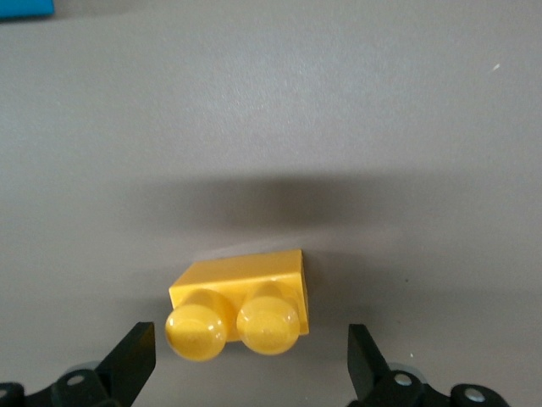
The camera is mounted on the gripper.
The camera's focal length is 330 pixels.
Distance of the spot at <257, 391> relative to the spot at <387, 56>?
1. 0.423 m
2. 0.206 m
2
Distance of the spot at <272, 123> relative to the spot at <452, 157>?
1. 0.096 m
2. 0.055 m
1
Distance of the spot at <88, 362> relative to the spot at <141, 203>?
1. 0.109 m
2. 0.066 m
1
